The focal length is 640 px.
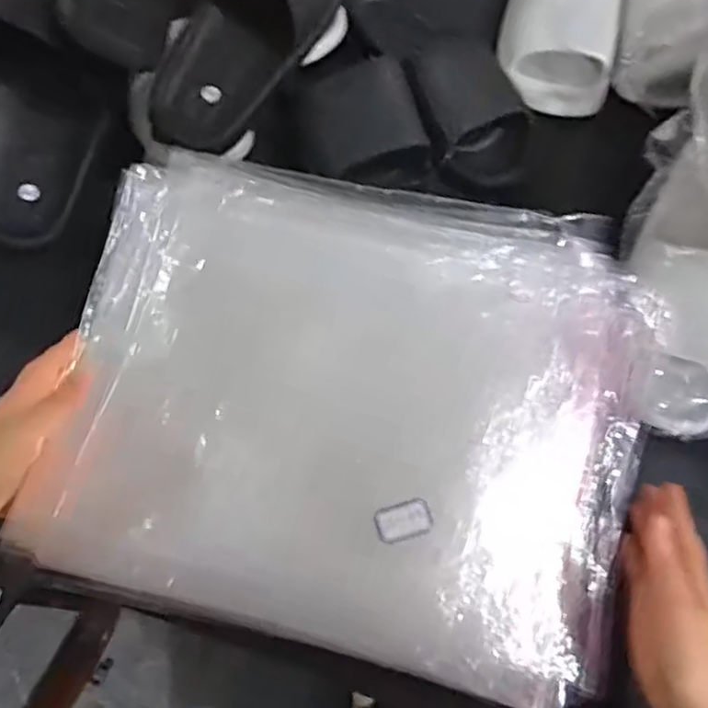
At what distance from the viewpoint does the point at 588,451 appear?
1.517 ft

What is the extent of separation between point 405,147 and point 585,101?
21.1 centimetres

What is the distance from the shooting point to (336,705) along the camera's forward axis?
662mm

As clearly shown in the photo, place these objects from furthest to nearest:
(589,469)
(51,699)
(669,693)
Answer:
(51,699)
(589,469)
(669,693)

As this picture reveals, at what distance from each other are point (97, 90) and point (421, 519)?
0.453 metres

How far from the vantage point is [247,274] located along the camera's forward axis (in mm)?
513

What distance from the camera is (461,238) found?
51.8 cm

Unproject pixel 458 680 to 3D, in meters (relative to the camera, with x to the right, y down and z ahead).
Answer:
(0.066, 0.207, 0.386)

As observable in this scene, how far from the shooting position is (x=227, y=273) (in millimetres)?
513

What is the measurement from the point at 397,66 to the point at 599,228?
239mm

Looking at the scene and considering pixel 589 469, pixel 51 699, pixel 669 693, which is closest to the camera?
pixel 669 693

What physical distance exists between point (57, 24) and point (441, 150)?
33.3 centimetres

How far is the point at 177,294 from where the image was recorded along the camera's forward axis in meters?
0.507

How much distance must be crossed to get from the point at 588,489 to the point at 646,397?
83 millimetres

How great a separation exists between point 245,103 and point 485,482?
1.324ft

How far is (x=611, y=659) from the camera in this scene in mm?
398

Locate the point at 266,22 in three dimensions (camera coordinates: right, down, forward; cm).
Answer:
(-7.7, -28.8, 60.5)

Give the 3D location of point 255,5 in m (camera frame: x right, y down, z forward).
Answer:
(-0.086, -0.300, 0.600)

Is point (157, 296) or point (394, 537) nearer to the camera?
point (394, 537)

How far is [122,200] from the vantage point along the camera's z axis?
1.735 feet

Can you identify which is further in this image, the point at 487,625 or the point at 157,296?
the point at 157,296

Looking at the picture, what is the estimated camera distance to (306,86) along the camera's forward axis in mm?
622

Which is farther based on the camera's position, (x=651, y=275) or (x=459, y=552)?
(x=651, y=275)
